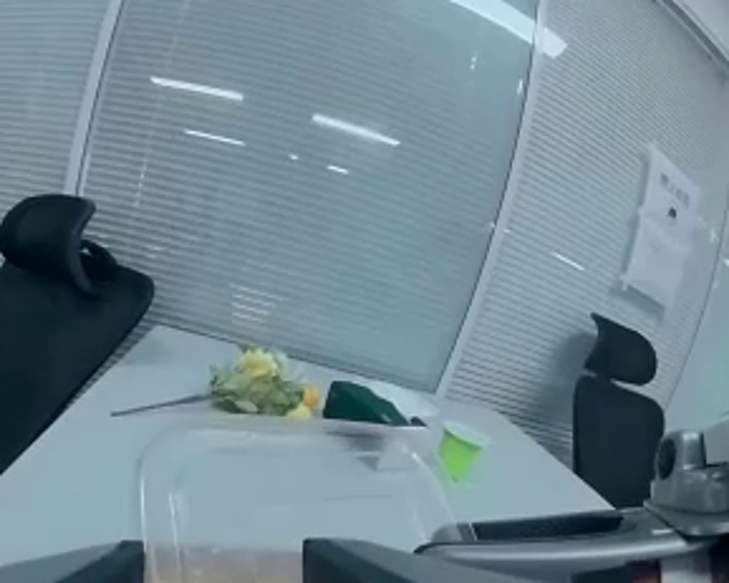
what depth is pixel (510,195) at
108.4 centimeters
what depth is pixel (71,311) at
53.5 centimeters
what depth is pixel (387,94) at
94.9 centimeters
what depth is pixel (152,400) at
45.8 centimeters
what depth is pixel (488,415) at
107.4 centimeters
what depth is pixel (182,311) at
85.3 centimeters
